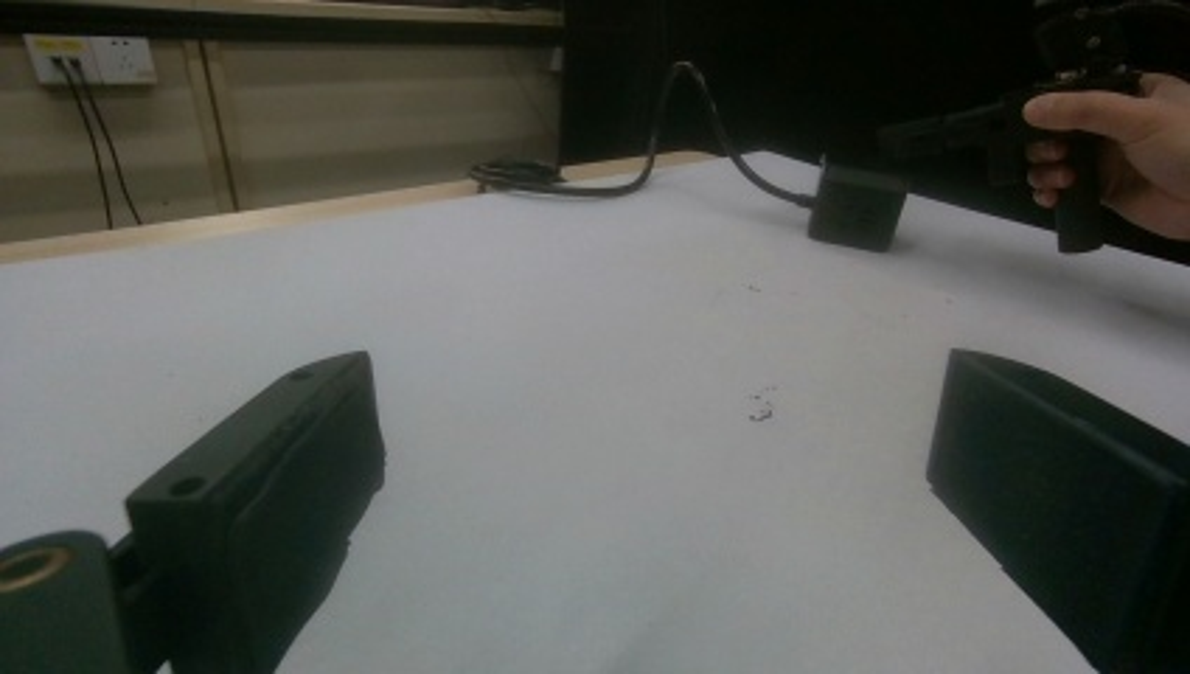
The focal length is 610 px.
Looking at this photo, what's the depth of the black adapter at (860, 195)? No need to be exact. 43 cm.
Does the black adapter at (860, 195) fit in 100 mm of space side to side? Yep.
